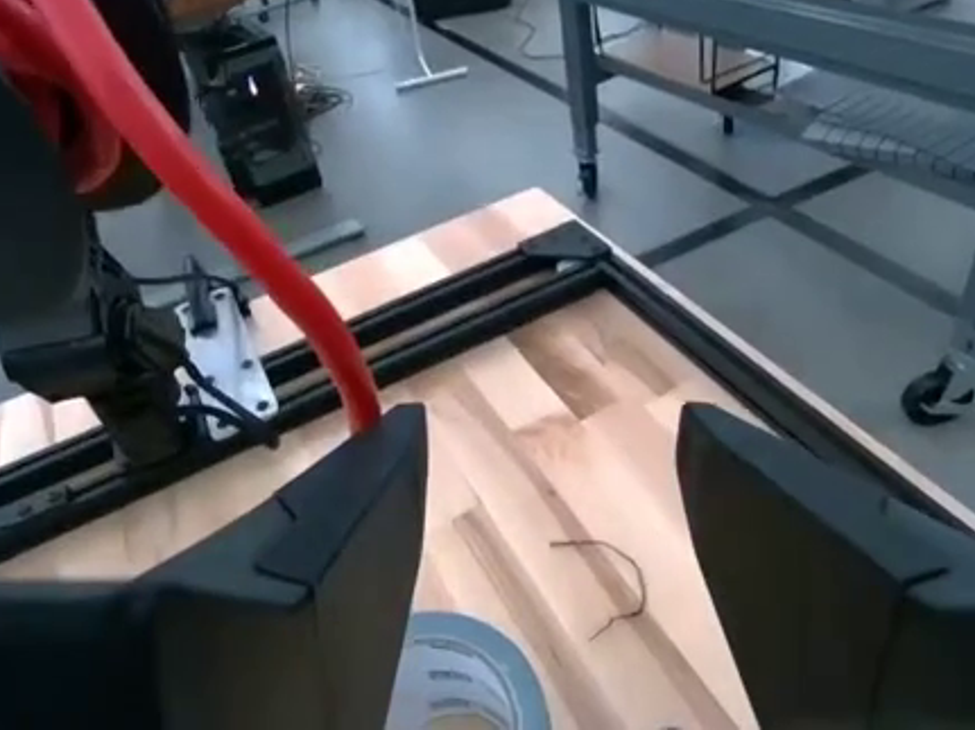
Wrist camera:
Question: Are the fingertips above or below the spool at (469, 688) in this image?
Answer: above

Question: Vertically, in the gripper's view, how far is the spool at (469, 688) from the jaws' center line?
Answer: 22.5 cm down

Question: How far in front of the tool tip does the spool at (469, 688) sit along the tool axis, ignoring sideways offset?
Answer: ~16.1 cm

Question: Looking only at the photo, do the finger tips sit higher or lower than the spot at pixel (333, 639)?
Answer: higher

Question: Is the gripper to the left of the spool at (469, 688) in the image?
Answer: no

